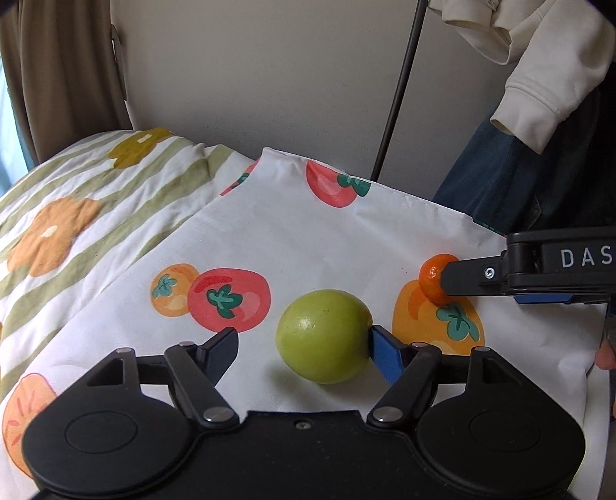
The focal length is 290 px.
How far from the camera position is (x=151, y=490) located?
3.6 cm

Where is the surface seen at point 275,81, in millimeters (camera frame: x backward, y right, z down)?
(-671, -77, -512)

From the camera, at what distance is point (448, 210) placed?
0.672 feet

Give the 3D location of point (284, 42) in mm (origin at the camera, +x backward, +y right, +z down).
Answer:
(-575, -48, -581)

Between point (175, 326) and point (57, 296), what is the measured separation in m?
0.402

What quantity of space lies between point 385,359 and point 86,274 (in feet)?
1.760

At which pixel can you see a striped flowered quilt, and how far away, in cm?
(77,215), 51.8 cm

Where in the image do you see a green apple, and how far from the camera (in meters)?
[323, 337], 0.132 meters

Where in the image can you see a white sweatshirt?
(539, 69)

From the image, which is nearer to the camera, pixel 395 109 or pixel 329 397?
pixel 329 397

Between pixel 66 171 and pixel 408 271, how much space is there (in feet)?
3.195

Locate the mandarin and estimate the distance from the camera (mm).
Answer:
(433,277), 195 mm

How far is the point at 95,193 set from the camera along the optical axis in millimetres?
579

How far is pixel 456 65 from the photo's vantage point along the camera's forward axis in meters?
0.445

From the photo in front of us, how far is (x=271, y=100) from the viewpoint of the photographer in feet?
2.366

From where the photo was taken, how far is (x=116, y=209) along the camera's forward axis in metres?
0.541

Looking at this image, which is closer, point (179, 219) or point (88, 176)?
point (179, 219)

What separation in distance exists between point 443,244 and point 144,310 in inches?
9.33

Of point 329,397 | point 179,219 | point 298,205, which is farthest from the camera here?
point 179,219

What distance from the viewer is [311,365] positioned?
0.442 feet

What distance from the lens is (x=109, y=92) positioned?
863 millimetres
